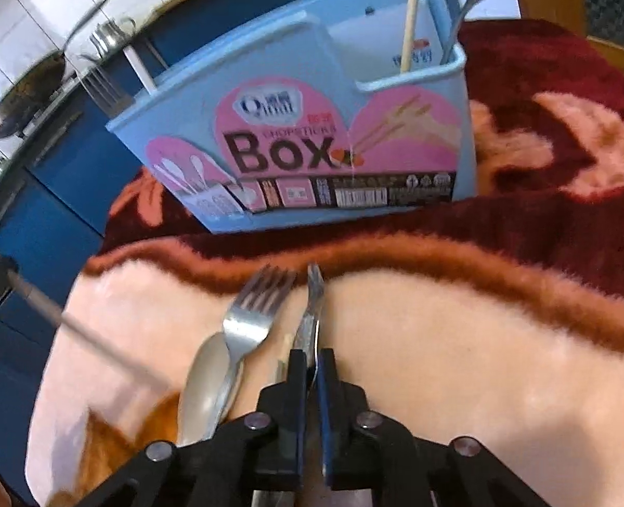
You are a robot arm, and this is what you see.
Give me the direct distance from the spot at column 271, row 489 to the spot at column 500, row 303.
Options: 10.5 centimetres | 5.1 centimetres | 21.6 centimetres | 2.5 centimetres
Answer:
10.5 centimetres
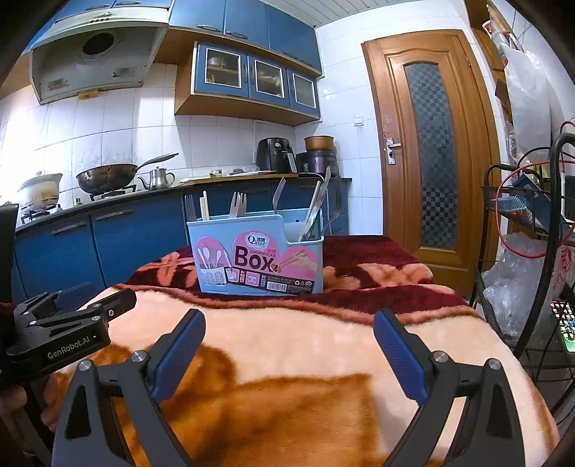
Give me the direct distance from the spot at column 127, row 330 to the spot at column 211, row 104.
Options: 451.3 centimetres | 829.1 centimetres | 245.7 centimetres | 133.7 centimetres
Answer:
133.7 centimetres
